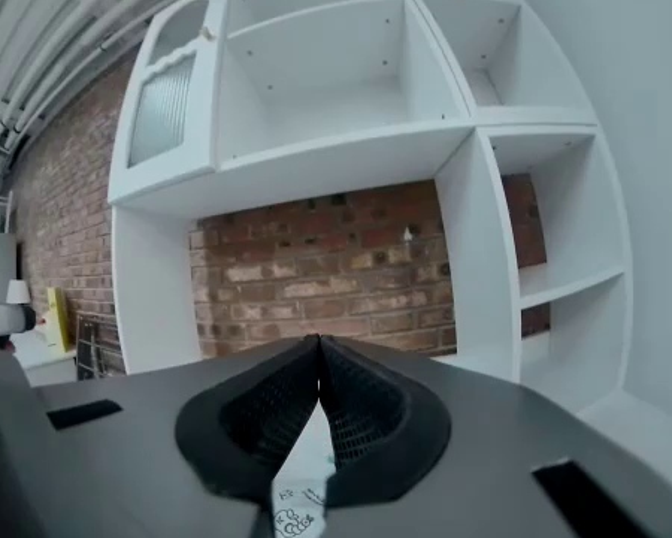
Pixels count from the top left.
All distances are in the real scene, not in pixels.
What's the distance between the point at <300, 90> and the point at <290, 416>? 69.1 cm or so.
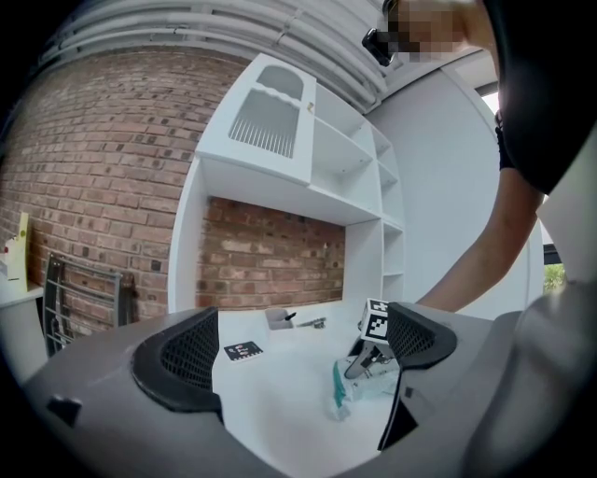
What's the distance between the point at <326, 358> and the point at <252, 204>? 64.5 cm or so.
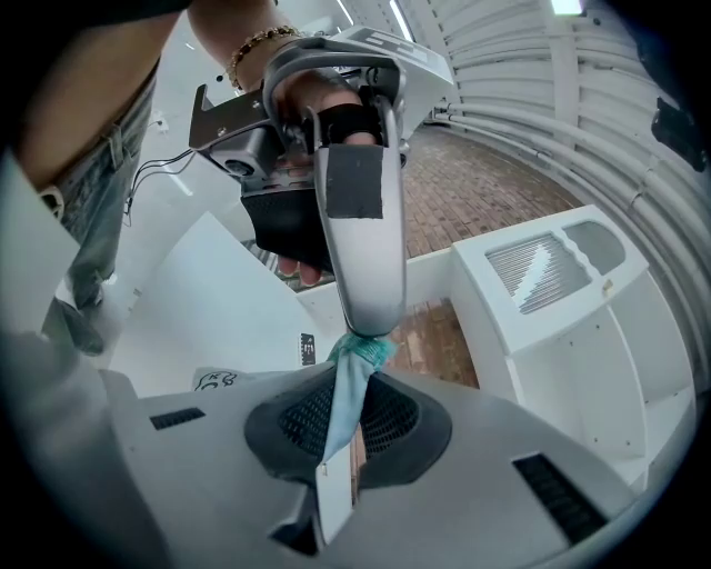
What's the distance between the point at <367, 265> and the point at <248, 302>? 39.4 cm or so.
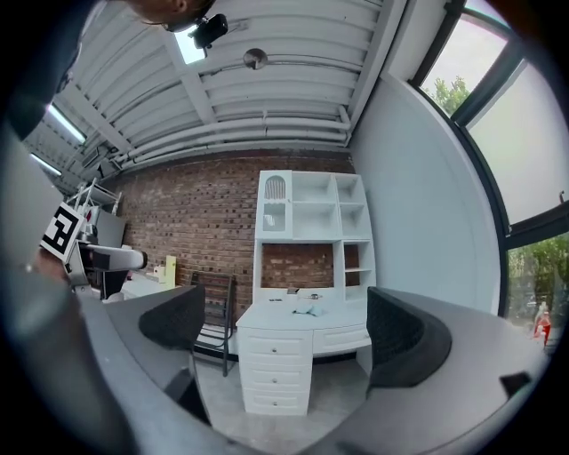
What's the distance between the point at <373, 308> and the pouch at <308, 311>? 81.8 cm or so.
